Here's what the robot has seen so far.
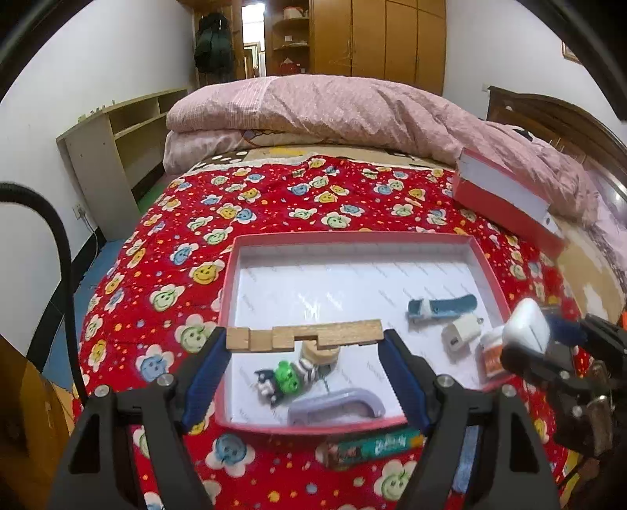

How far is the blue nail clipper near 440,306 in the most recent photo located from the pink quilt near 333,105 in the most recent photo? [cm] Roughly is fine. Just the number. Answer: 63
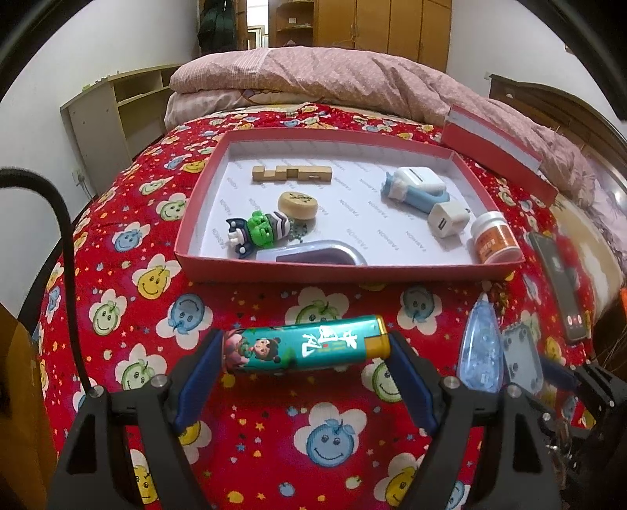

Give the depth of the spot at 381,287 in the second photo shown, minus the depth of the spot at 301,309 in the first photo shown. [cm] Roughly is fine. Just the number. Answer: -6
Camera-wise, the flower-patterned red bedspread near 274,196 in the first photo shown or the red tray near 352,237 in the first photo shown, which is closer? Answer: red tray
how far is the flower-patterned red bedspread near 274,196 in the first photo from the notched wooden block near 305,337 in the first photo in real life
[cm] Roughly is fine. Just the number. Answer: 30
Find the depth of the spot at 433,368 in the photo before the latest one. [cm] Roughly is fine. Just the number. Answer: 18
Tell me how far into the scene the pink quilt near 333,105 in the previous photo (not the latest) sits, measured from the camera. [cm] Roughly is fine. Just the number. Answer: 58
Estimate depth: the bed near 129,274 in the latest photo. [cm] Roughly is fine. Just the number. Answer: 16
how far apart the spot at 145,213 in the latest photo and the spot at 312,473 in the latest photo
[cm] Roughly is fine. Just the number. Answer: 25
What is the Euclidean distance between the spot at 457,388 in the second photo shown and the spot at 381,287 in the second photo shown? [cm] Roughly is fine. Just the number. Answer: 10
